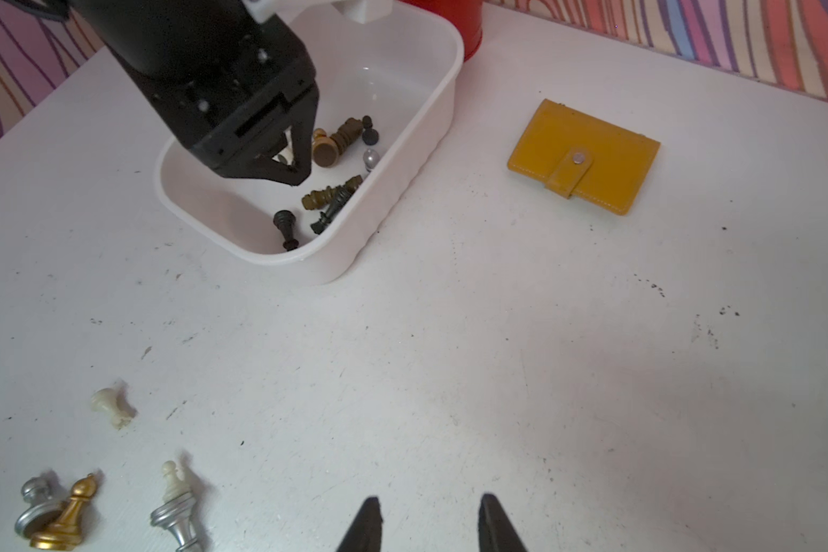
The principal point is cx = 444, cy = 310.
If the gripper had to move its fingertip point to the yellow wallet, what x, y, z displacement in cm along the camera axes (x forward, y left, z up) would that be?
Answer:
20.2, -13.1, 16.6
hey, could you tell me where the white pawn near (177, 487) is compared to the gripper's fingertips? i'd like x, y, z in cm, with the camera's axes being x forward, y left, z up.
Answer:
14.3, 17.0, -6.0
